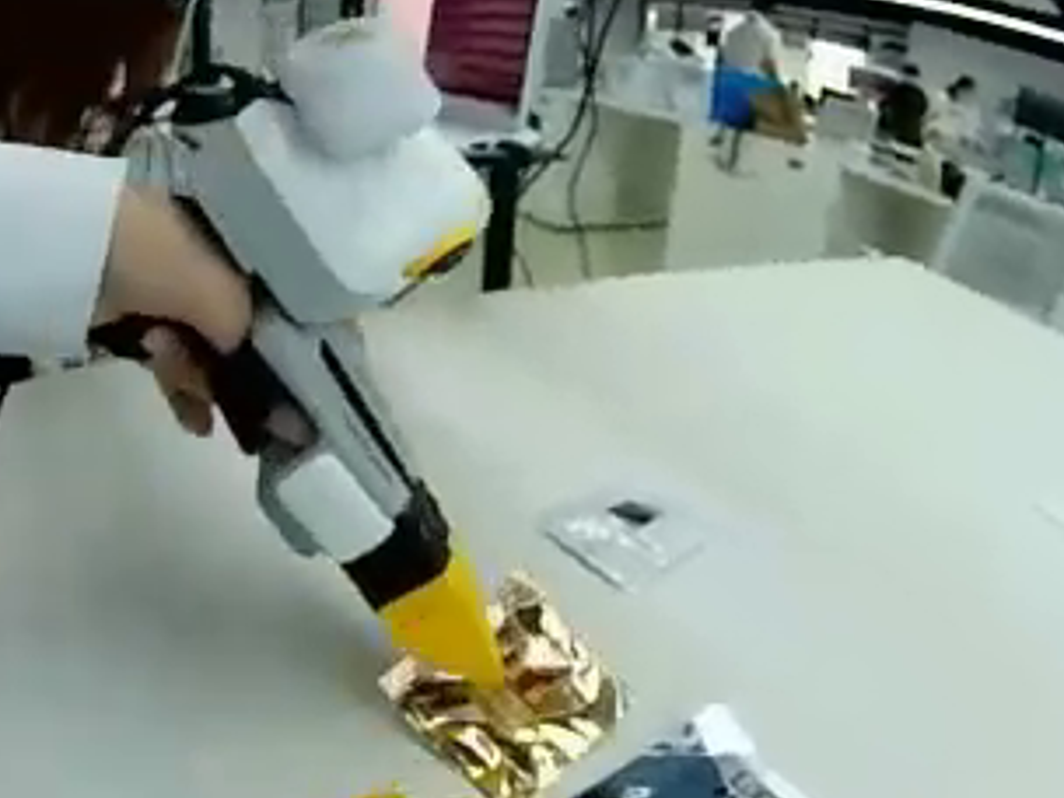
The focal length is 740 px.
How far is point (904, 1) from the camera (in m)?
3.731
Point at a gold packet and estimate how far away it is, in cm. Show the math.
Location: (512, 736)
Edge pixels: (441, 751), (574, 637)
Span in pixels = √((574 − 441)² + (751 − 637)²) = 175 px
Actual span ≈ 5.8 cm
Depth = focal length × actual span / span in pixels = 740 × 5.8 / 175 = 24.5 cm
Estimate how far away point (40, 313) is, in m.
0.189
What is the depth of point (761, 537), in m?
0.340
